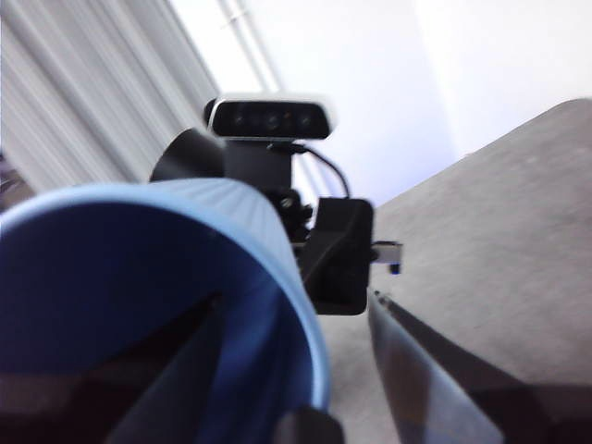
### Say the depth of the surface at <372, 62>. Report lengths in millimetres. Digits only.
1378

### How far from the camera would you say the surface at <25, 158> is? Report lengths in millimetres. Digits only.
1352

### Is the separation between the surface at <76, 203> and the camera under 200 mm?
yep

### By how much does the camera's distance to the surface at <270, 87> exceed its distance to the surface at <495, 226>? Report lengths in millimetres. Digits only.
629

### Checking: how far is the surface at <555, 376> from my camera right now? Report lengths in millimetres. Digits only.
506

